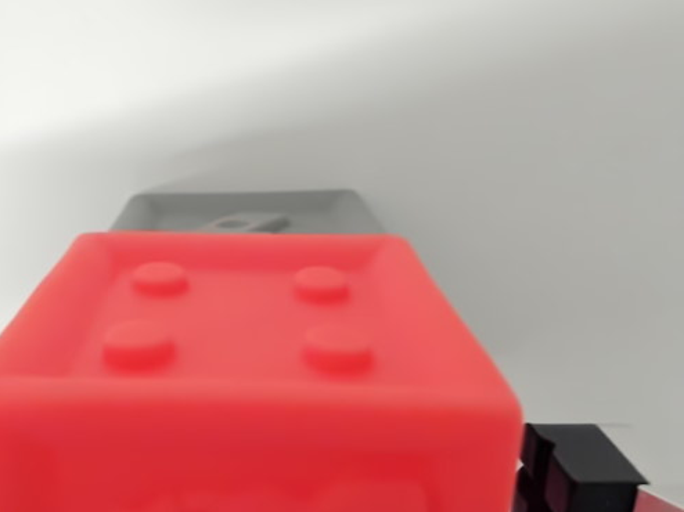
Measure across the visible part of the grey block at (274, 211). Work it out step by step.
Physical span ~ 5.5 cm
Edge pixels: (122, 211), (370, 211)
Apparent span = 370 - 122 = 248 px
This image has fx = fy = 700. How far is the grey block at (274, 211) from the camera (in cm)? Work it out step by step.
Distance = focal length * physical span / apparent span = 700 * 5.5 / 248 = 15.5 cm
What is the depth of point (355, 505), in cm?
7.0
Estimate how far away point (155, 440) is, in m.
0.068
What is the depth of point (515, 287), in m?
0.170
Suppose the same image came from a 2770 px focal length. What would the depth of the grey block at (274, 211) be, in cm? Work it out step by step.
Distance = focal length * physical span / apparent span = 2770 * 5.5 / 248 = 61.4 cm
